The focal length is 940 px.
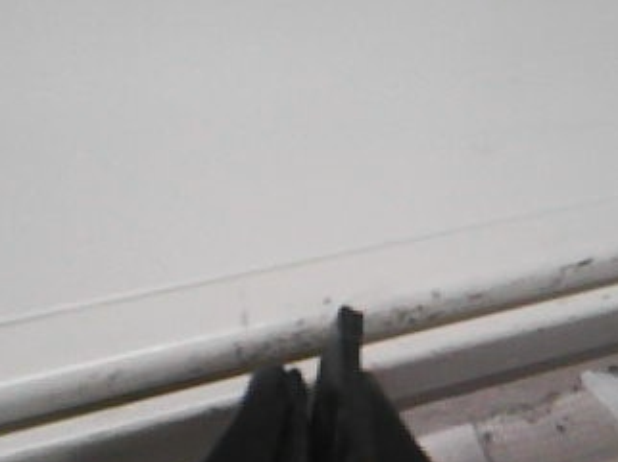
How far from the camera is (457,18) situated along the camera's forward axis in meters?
0.23

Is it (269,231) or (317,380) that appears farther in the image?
(269,231)

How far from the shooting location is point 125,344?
13.4cm

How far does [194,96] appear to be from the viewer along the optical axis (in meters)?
0.19

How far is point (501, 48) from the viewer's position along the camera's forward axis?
0.21m

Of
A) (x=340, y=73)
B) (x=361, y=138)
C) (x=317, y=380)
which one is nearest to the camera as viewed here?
(x=317, y=380)

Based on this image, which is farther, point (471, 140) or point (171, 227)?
point (471, 140)

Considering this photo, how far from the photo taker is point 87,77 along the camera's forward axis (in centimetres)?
19.3

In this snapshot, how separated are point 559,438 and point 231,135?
8.0 cm

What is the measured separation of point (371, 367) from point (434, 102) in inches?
2.77

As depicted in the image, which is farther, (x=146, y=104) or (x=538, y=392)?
(x=146, y=104)

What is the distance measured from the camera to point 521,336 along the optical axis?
0.491ft

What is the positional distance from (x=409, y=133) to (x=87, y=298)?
0.239 feet

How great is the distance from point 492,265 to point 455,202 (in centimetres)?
1.5

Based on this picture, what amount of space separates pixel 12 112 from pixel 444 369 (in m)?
0.10

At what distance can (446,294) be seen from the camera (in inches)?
5.80

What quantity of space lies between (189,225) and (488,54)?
0.298 ft

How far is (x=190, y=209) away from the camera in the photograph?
15.7 centimetres

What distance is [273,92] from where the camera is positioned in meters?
0.19

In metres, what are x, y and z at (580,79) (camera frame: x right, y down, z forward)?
(0.058, -0.033, 0.202)

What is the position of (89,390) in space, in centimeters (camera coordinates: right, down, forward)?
(-3.1, 2.2, 13.2)

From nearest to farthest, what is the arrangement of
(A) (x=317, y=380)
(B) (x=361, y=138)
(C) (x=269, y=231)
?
(A) (x=317, y=380) < (C) (x=269, y=231) < (B) (x=361, y=138)

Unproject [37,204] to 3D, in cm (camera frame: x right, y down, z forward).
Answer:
(-4.5, -0.4, 15.7)
